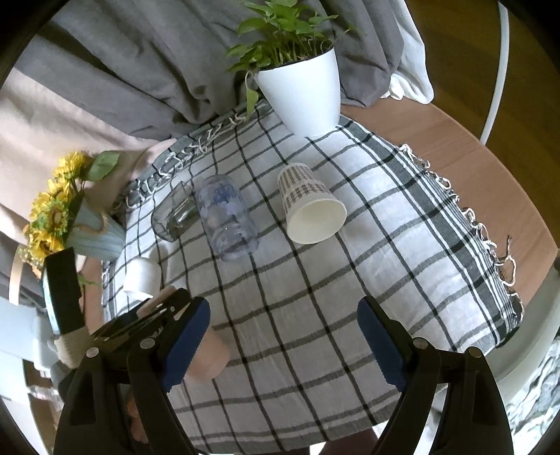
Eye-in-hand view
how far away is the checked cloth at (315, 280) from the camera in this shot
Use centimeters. About 25.7 cm.
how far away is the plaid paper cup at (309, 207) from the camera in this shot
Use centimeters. About 22.6 cm.
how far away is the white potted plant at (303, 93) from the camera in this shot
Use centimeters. About 26.8 cm.
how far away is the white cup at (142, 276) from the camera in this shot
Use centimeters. About 29.5 cm.
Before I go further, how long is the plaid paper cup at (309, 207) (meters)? About 0.102 m.
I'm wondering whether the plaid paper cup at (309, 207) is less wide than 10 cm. Yes.
